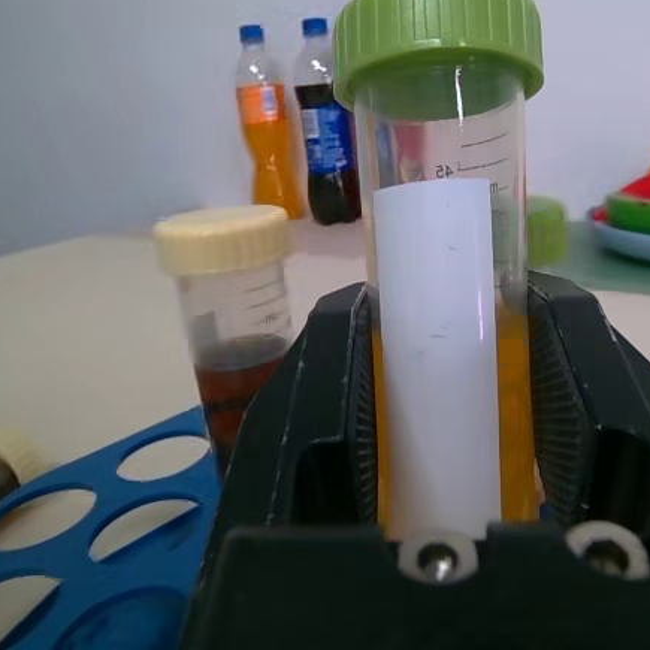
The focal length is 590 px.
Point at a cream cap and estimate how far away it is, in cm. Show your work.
Position in the image: (235, 238)
Opposite edges: (157, 247), (289, 232)
Apparent size = sqrt((289 - 157)^2 + (247 - 232)^2) = 133 px
True size: about 3.2 cm
Distance = focal length * true size / apparent size = 590 * 3.2 / 133 = 14.2 cm
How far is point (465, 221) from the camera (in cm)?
8.3
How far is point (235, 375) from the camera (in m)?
0.151
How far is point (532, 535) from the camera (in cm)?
5.7
